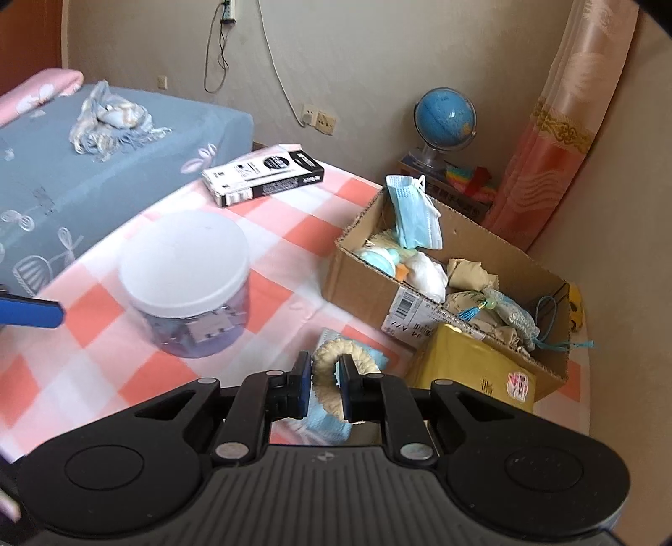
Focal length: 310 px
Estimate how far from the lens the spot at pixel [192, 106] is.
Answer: 74.8cm.
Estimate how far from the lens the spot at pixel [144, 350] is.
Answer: 22.0cm.
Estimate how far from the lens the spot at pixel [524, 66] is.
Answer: 68.8cm.
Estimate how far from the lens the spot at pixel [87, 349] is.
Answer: 20.6cm.
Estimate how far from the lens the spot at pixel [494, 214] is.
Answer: 73.7cm.
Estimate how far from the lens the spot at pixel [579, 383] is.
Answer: 26.1cm.
